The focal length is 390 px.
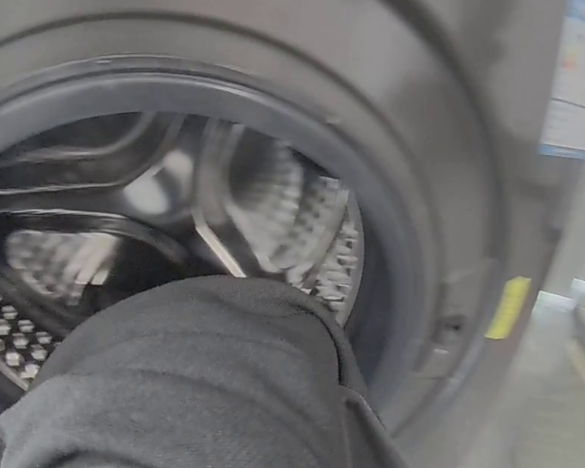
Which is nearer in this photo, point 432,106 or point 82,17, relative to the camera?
point 82,17

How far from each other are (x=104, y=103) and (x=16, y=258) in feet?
1.267

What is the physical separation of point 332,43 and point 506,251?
185mm

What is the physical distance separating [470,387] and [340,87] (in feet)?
0.889

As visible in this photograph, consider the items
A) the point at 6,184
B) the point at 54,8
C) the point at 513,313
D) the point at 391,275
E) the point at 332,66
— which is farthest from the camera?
the point at 6,184

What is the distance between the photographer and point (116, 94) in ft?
0.462

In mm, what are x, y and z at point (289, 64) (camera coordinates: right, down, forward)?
(-1, -74, 159)

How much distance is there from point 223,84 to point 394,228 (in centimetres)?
12.0

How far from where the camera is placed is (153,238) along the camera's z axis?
463 millimetres

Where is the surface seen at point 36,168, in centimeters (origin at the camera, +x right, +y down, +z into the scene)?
(-29.7, -7.0, 39.9)

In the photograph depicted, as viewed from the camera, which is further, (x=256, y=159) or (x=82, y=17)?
(x=256, y=159)

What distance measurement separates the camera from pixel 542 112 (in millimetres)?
207

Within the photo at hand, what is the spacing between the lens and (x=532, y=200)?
23.5cm

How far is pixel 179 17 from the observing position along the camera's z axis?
137mm

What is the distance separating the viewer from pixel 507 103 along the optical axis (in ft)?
0.641

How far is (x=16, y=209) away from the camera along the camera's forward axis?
1.325 feet

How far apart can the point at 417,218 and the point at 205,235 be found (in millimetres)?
323

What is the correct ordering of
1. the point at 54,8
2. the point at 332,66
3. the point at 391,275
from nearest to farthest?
the point at 54,8, the point at 332,66, the point at 391,275

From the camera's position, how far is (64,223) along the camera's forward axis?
0.425 metres

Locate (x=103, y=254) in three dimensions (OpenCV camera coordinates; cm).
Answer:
(-23.0, 2.8, 45.2)

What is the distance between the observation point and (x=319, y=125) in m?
0.174

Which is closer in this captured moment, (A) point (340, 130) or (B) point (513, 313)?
(A) point (340, 130)

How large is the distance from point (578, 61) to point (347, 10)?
0.170m
